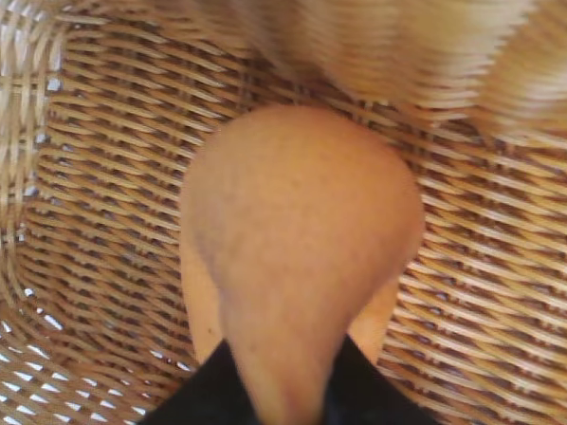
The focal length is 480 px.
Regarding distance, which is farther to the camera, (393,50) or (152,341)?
(152,341)

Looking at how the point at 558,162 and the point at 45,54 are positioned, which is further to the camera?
the point at 45,54

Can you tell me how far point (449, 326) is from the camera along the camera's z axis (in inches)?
6.19

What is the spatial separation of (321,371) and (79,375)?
13.8cm

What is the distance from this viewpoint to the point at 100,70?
0.592 ft

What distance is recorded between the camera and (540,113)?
126 millimetres

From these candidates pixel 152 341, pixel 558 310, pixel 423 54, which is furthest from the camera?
pixel 152 341

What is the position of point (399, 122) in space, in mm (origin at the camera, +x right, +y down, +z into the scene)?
(37, -29, 155)

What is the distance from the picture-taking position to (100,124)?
7.19 inches

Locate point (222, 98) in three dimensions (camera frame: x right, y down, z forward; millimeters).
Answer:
(-22, -40, 171)

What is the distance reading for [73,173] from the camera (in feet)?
0.614

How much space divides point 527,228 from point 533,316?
0.027m

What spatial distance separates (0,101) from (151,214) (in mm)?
68

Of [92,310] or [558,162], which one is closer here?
[558,162]

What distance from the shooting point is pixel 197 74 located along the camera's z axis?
0.171m

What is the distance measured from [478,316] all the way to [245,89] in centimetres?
10.7

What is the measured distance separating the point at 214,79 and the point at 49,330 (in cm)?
11.9

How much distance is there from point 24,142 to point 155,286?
7.5 centimetres

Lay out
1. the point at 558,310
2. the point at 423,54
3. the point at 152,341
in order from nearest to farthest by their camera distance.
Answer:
the point at 423,54, the point at 558,310, the point at 152,341

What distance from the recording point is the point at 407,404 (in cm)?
7.5

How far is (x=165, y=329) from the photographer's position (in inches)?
7.26

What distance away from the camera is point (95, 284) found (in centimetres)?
19.0

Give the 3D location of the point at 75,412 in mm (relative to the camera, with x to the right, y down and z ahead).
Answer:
(-74, 71, 177)
